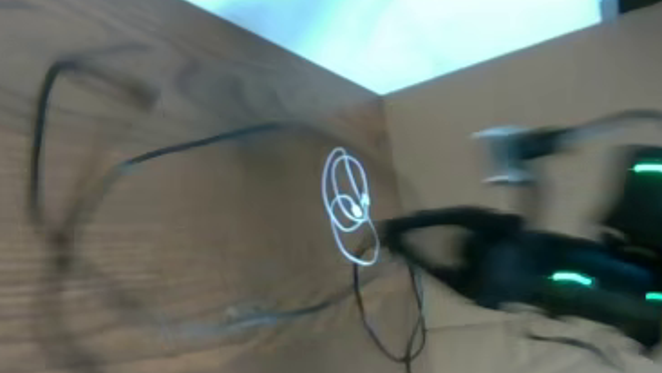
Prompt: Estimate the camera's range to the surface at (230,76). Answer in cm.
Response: ~62.2 cm

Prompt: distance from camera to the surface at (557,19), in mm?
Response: ~868 mm

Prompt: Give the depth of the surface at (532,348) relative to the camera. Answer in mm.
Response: ~925 mm

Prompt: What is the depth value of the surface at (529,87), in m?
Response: ~0.945 m

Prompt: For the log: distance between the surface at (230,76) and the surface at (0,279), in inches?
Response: ~13.6 in

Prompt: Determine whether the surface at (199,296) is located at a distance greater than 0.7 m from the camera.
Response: No

